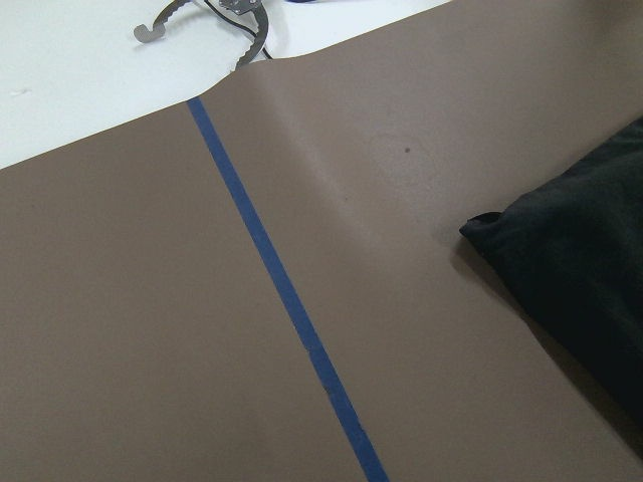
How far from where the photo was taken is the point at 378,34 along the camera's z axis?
38.1 centimetres

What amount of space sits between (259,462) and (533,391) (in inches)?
6.10

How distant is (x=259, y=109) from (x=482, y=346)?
22.7 centimetres

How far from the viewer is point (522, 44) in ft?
1.23

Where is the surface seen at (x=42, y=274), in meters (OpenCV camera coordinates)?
(-0.177, 0.020, 0.296)

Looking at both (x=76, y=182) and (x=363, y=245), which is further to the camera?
(x=76, y=182)

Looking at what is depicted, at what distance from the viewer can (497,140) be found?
33.4 centimetres

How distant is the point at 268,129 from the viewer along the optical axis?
34.2 centimetres

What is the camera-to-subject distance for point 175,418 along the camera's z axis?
0.846ft

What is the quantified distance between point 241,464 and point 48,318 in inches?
5.79

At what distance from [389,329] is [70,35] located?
0.51m

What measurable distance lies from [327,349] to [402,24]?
27.6cm

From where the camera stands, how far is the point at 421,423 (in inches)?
9.95

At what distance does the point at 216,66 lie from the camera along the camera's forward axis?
51.0cm

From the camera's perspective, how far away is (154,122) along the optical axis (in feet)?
1.14

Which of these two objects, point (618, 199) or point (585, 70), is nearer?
point (618, 199)

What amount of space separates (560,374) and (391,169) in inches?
6.47

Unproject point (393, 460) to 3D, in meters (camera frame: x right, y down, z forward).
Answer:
(0.037, 0.114, 0.245)

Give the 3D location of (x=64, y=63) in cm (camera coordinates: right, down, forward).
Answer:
(-28.5, -20.0, 51.6)

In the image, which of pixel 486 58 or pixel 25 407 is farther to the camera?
pixel 486 58

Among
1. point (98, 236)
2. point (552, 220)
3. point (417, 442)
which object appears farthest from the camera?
point (98, 236)

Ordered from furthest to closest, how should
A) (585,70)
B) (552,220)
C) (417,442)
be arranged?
1. (585,70)
2. (552,220)
3. (417,442)

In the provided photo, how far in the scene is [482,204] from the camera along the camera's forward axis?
0.31 metres
